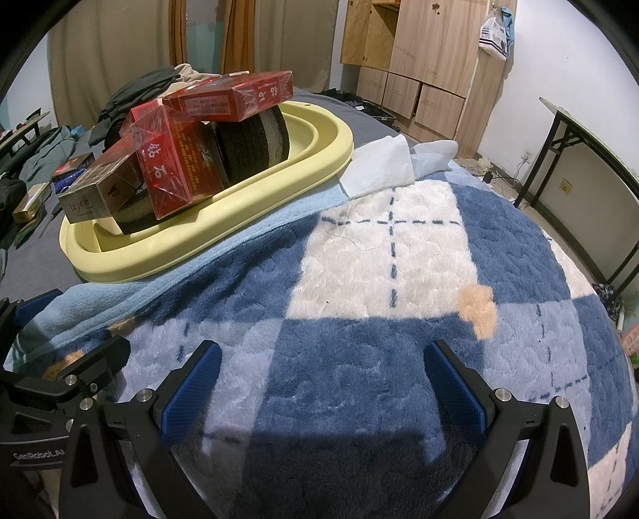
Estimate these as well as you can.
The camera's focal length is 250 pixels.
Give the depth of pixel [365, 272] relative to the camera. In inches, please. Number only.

5.7

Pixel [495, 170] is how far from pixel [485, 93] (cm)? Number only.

62.4

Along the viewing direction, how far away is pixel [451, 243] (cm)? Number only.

16.0

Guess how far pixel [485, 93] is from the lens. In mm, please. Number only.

1140

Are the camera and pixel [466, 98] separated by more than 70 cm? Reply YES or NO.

YES.

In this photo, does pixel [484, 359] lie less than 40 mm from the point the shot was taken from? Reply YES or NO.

NO.

